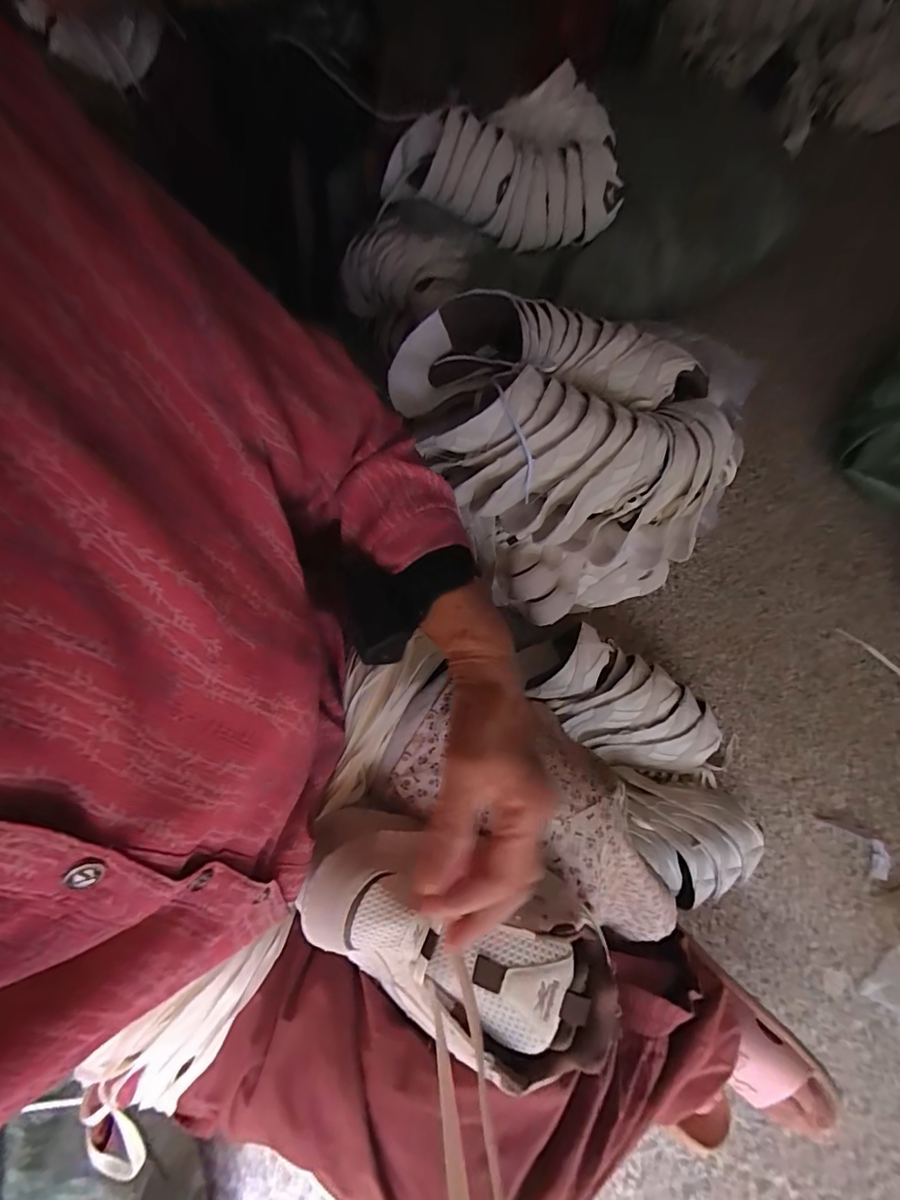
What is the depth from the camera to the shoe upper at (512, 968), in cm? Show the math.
Edges: (322, 821), (611, 1050)
Real span across the view ≈ 25.8 cm
Span in the image = sqrt((611 - 322)^2 + (1050 - 821)^2) = 369 px
Focal length ≈ 470 px
Distance = focal length * real span / span in the image = 470 * 25.8 / 369 = 32.9 cm
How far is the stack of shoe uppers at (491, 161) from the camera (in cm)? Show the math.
Edges: (381, 185), (623, 185)
Real span across the view ≈ 35.8 cm
Span in the image = 623 - 381 = 242 px
Distance = focal length * real span / span in the image = 470 * 35.8 / 242 = 69.5 cm
